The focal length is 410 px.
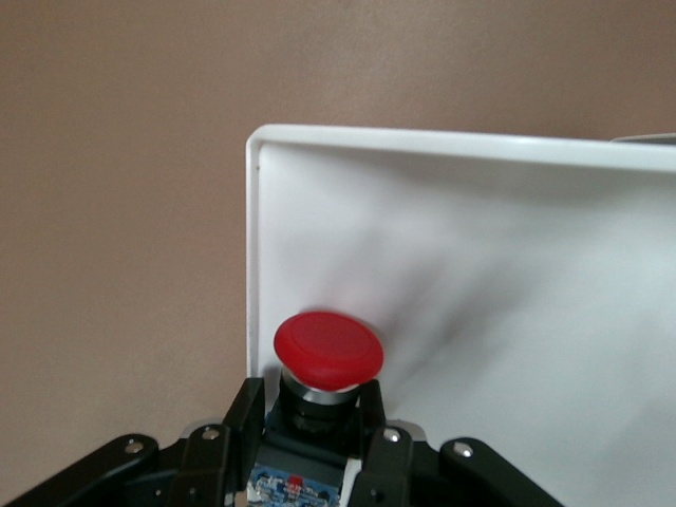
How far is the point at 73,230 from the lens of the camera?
0.321m

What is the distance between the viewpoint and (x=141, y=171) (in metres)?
0.303

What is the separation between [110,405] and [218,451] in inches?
12.55

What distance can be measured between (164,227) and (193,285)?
0.050 meters

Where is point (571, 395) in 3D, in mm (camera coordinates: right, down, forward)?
(89, 54, 156)

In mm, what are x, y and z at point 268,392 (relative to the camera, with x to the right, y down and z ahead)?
(-30, 57, 170)

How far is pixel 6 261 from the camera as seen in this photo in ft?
1.099

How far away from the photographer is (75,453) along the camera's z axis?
382mm

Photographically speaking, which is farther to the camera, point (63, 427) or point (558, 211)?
point (63, 427)

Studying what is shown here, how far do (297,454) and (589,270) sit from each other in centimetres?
11.6

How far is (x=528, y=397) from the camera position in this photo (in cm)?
15.7

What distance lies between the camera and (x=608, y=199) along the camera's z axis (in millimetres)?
127

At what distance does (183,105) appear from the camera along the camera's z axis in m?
0.286

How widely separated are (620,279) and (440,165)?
7.5cm

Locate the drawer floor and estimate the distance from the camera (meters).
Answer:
[474, 275], 0.141 meters

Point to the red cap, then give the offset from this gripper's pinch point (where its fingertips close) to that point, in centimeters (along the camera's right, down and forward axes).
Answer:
[327,348], offset (0.7, -3.0, -3.2)

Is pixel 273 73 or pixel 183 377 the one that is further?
pixel 183 377

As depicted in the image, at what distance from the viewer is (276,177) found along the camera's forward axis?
0.460ft

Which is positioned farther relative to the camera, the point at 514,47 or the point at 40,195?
the point at 40,195
